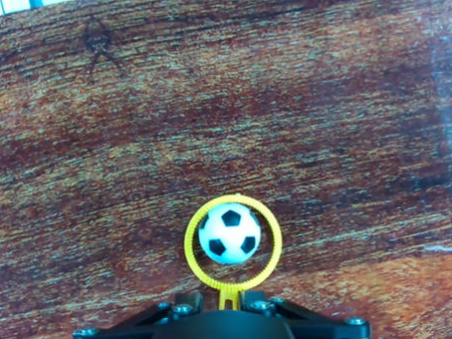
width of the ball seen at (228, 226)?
34 mm.
